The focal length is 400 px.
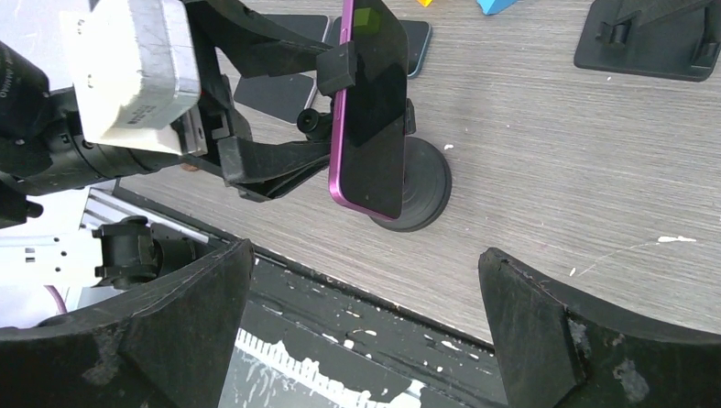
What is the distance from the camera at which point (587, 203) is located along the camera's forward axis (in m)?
0.379

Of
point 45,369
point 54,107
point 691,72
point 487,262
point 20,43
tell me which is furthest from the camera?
point 20,43

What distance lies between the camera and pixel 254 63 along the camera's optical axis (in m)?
0.268

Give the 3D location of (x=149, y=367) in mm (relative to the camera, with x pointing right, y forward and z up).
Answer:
(-45, 84, -35)

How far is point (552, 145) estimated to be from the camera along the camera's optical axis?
1.315ft

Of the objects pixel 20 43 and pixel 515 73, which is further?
pixel 20 43

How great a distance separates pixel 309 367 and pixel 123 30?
1.472 ft

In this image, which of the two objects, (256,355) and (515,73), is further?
(256,355)

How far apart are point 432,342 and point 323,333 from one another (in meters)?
0.141

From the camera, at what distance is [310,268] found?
0.519m

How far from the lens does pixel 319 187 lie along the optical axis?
529 millimetres

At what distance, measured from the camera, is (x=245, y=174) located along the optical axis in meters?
0.196

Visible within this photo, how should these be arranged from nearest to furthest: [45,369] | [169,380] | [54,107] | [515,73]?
[45,369] < [169,380] < [54,107] < [515,73]

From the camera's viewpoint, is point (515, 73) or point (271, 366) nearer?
point (515, 73)

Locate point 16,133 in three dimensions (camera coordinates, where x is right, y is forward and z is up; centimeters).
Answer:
(-16.2, 19.0, 3.3)

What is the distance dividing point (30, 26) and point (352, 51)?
68.6 cm

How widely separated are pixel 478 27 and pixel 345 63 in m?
0.301

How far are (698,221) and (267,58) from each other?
0.383 m

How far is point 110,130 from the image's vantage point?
16.3 centimetres

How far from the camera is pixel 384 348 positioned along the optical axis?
45.6 cm

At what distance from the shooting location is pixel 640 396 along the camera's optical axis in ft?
0.196

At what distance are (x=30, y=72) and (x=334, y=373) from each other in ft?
1.355

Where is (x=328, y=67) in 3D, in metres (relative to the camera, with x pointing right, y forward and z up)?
(-0.018, 0.226, 0.077)
